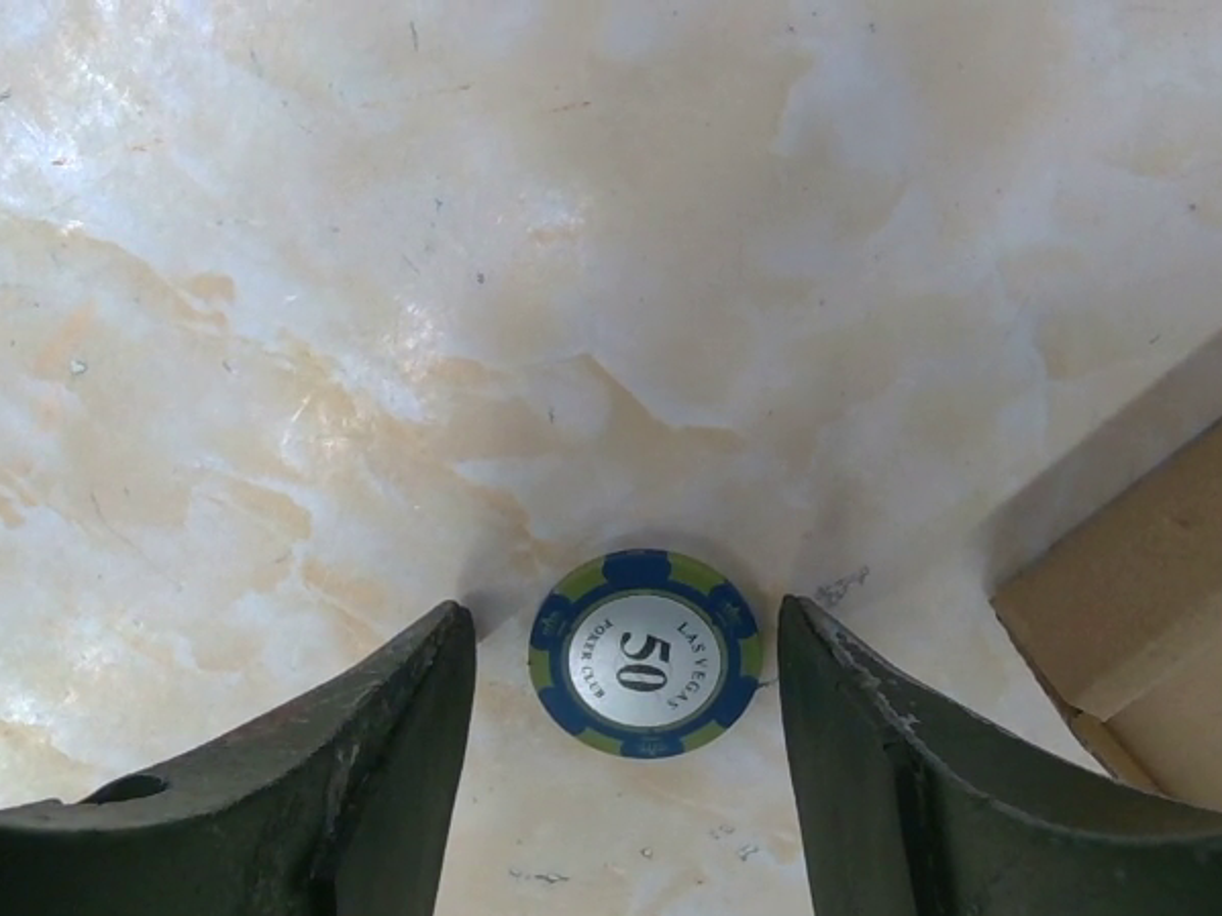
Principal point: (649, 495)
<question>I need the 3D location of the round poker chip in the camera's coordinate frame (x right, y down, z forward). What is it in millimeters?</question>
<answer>[-1, 25, 147]</answer>
